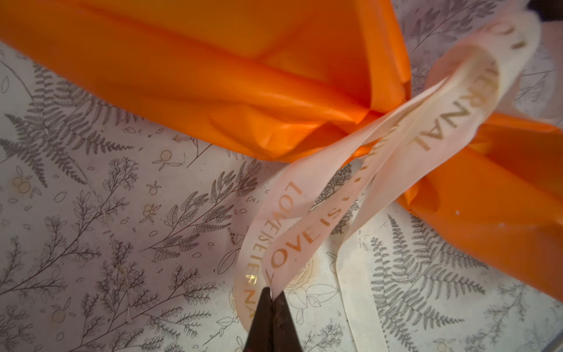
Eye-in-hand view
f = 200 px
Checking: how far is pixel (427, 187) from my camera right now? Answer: Roughly 11.2 centimetres.
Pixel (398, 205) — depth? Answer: Roughly 16.5 centimetres.
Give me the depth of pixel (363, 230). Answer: Roughly 16.2 centimetres.
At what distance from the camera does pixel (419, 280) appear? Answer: Roughly 16.2 centimetres.
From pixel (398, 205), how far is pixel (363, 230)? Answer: Roughly 3.6 centimetres.
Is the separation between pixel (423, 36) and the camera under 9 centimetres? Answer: No.
